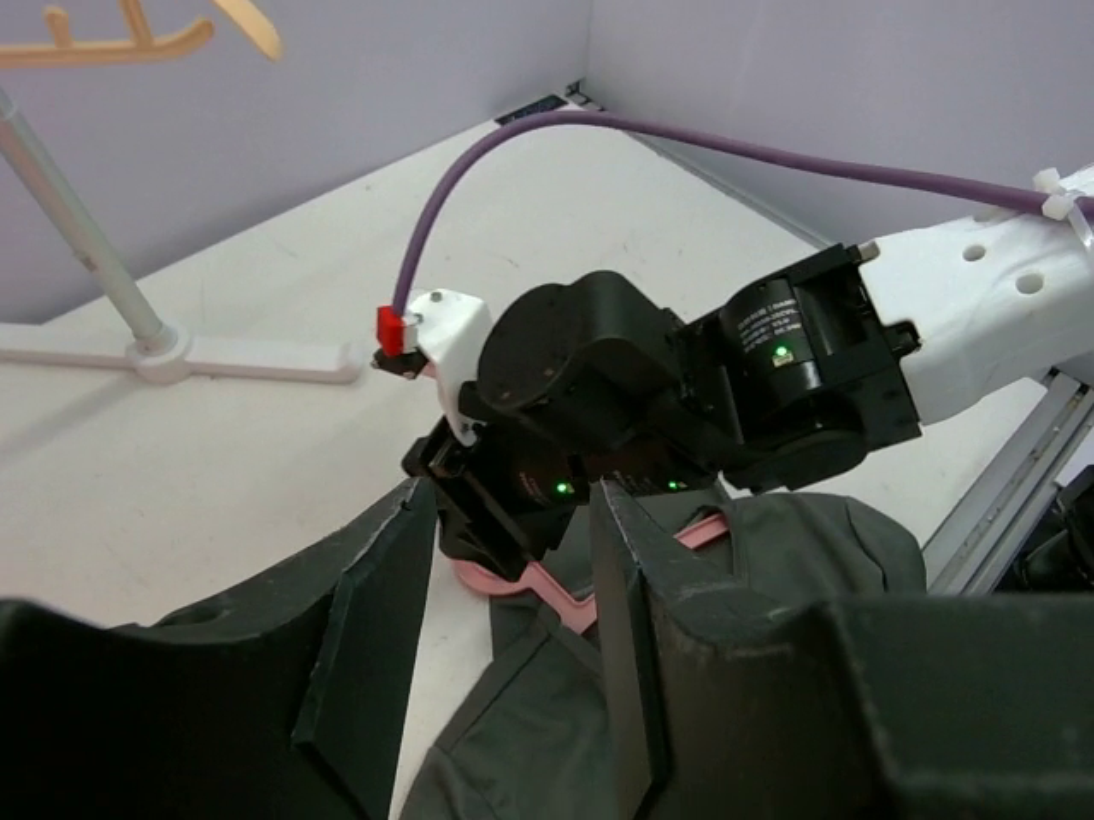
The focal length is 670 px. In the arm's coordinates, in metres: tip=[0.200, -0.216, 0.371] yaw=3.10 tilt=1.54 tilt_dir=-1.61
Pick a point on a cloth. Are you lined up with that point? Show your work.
Cloth: at (522, 752)
Going straight down, the gripper lands at: (495, 775)
Gap right in the image ≈ 0.017 m
Gap up in the image ≈ 0.014 m
Image right, in the arm's axes = (cos(yaw), sin(yaw)) = (cos(3.10), sin(3.10)) = (-0.999, 0.042)
Image up, in the arm's axes = (-sin(yaw), cos(yaw)) = (-0.042, -0.999)
Move = gap right · image right + gap up · image up = 0.017 · (-0.999, 0.042) + 0.014 · (-0.042, -0.999) = (-0.018, -0.013) m
New position = tip + move = (0.200, -0.216) + (-0.018, -0.013) = (0.182, -0.229) m
Distance to move = √((-0.018)² + (-0.013)²) = 0.022 m
Lined up (within 0.02 m)? 0.022 ≥ 0.02, so no
